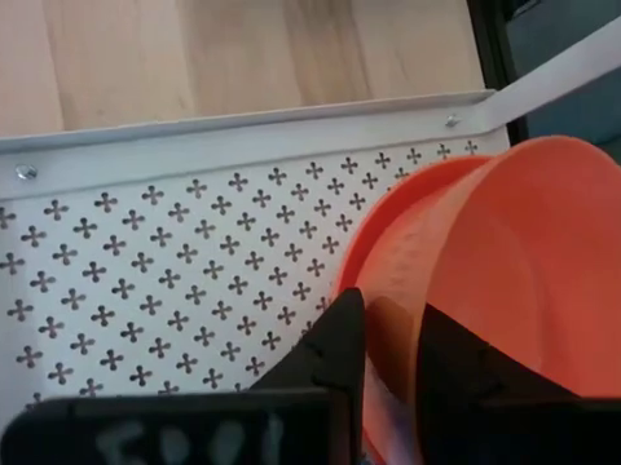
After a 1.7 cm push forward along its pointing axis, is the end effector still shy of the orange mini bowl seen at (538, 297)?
yes

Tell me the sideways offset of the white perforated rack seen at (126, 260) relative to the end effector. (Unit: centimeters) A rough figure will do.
9 cm to the left

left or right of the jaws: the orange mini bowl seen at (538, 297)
right

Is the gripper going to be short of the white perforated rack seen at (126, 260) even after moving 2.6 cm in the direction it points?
yes

